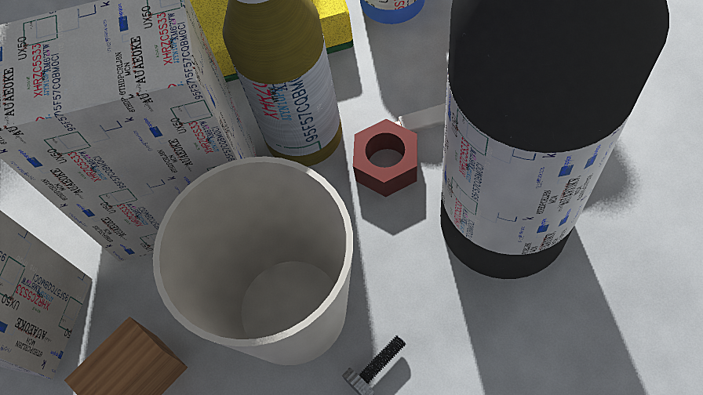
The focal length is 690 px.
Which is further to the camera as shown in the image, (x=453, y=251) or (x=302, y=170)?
(x=453, y=251)

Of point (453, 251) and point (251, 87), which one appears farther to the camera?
point (453, 251)

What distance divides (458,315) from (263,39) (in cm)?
18.6

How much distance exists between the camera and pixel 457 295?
1.306 feet

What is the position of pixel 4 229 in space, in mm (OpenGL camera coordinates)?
(-168, -15, -336)

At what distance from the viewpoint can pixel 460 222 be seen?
1.190ft

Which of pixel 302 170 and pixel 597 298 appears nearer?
pixel 302 170

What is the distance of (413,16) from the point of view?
0.486 m

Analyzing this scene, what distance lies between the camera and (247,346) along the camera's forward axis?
0.291 m

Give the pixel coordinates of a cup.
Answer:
(258, 259)

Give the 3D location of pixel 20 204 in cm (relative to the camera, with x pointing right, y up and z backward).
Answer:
(-21.6, -0.4, -45.2)

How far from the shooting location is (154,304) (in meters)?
0.413

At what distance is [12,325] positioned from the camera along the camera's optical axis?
13.97 inches

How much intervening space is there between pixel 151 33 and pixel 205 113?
1.63 inches

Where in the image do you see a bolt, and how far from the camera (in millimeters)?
(373, 367), 373 millimeters

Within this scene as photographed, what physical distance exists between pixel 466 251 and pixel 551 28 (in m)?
0.190

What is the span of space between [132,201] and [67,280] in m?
0.072

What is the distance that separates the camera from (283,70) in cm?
35.2

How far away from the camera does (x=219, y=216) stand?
0.352 meters

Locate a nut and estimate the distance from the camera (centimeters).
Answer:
(382, 141), 43.5 centimeters
